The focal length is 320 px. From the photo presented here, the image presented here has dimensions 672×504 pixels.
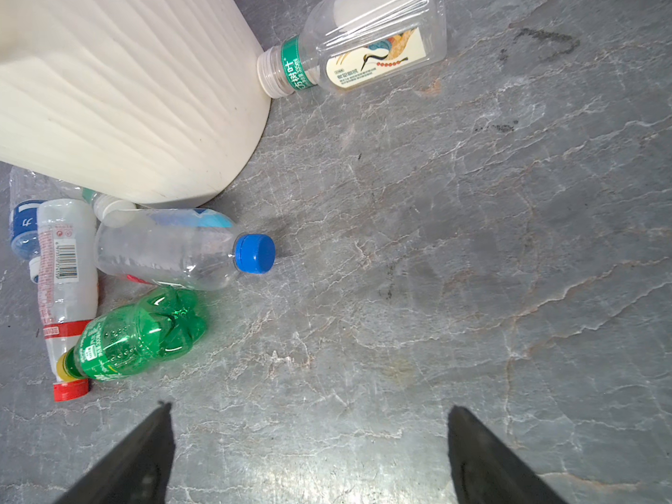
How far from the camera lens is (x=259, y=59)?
292 millimetres

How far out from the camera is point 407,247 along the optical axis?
25.0cm

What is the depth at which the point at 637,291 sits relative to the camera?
0.660ft

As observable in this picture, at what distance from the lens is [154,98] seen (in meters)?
0.212

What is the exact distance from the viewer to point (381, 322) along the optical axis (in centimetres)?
24.5

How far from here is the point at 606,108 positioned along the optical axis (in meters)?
0.224

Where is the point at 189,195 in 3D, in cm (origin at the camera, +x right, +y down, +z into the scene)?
(-14.7, -5.4, 30.6)

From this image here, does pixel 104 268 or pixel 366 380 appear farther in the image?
pixel 104 268

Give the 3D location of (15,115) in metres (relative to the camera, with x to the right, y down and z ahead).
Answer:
(-0.189, -0.076, 0.170)

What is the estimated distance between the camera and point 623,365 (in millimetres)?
197

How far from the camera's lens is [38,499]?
334 millimetres

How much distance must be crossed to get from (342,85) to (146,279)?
23.4 centimetres

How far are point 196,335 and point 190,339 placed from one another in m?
0.013

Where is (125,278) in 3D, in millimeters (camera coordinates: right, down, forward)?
(-199, 23, 284)

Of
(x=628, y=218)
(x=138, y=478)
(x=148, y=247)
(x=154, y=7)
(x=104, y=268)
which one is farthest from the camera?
(x=104, y=268)

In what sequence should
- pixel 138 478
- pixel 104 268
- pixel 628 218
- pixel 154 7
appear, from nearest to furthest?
pixel 138 478 → pixel 154 7 → pixel 628 218 → pixel 104 268

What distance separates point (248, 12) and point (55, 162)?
0.277 metres

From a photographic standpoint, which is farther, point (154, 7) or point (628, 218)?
point (628, 218)

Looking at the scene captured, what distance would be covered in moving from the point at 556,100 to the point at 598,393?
0.589ft

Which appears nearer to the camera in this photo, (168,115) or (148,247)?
(168,115)

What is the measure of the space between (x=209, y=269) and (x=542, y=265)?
239mm

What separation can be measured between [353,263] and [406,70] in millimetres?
153

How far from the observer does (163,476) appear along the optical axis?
0.282ft
